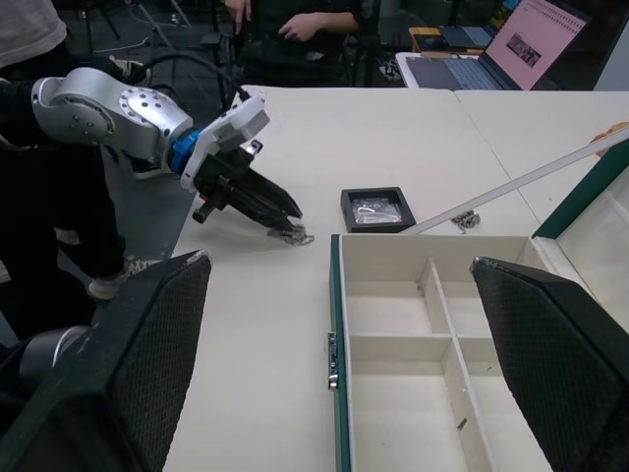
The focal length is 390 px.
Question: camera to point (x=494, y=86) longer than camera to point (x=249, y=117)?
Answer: yes

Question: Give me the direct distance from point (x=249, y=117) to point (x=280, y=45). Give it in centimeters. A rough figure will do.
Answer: roughly 114 cm

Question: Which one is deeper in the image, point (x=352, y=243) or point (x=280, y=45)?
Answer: point (x=280, y=45)

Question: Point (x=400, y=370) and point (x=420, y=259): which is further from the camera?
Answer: point (x=420, y=259)

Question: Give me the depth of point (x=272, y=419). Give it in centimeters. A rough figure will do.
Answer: roughly 26 cm

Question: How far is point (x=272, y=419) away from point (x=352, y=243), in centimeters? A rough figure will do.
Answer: roughly 14 cm

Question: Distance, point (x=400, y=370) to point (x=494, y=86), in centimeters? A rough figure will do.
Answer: roughly 104 cm

